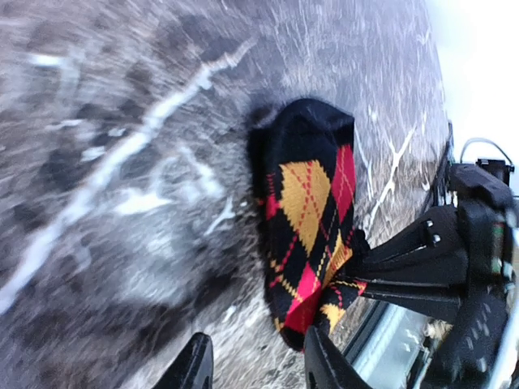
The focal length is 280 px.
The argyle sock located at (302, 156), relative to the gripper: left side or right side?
My answer: right.
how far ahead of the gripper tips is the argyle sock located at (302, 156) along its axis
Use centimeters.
Something like 6 centimeters.
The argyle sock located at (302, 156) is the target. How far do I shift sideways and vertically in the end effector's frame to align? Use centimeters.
Go 2 centimeters right and 5 centimeters up.
